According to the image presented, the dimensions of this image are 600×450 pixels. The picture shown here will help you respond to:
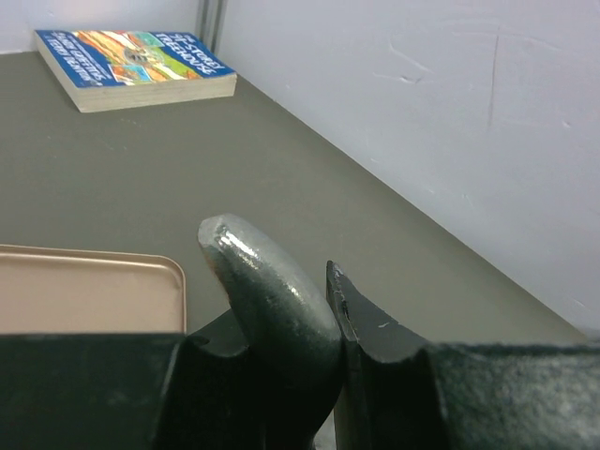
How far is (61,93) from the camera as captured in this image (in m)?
0.398

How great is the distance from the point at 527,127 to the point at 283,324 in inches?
17.24

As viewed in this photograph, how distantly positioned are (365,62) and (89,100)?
0.330 m

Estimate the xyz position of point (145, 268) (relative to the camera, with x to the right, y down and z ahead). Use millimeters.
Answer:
(-130, 35, 298)

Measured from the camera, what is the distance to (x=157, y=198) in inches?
13.75

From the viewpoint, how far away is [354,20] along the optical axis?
0.459 m

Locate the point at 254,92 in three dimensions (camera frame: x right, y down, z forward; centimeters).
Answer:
(-7.4, -19.6, 53.6)

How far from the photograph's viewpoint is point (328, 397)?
0.076 m

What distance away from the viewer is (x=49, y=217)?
0.980 ft

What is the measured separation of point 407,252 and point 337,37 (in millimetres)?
297

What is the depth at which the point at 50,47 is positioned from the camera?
0.402 m

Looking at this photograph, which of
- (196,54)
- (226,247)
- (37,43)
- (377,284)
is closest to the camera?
(226,247)

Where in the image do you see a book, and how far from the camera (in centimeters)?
(131,56), 44.6 centimeters

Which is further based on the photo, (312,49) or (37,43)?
(312,49)

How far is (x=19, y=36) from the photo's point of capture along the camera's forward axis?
41.2cm

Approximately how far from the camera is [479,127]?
43.0 cm

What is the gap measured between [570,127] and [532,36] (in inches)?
3.97

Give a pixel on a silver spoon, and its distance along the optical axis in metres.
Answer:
(267,281), 0.062 metres

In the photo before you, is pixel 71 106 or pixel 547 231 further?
pixel 547 231
